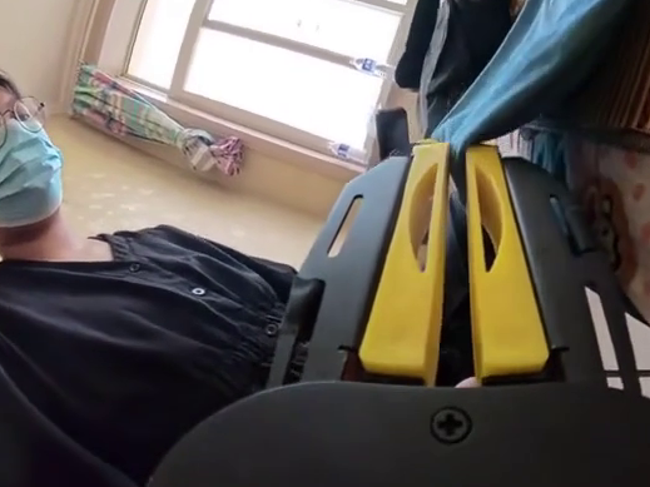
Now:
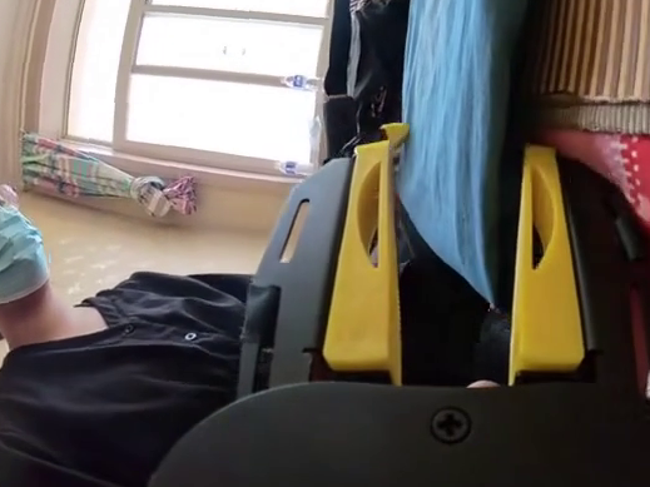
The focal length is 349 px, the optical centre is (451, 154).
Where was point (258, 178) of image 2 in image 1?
[308, 154]
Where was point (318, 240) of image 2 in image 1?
moved
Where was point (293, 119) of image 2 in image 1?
[355, 102]
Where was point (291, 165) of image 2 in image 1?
[344, 148]
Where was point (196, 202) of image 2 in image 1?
[240, 164]
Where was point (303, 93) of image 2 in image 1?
[371, 77]
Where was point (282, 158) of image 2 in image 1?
[336, 139]
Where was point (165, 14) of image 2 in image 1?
out of view
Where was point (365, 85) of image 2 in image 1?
[445, 77]
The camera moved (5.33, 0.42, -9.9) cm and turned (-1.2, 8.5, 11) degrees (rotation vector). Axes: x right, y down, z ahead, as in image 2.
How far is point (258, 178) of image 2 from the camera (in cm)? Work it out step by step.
In image 1: (308, 154)
Lens distortion: too large to triangulate
Depth ≈ 203.8 cm
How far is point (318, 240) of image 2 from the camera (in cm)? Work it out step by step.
In image 1: it moved, so can't triangulate
Depth ≈ 8.1 cm
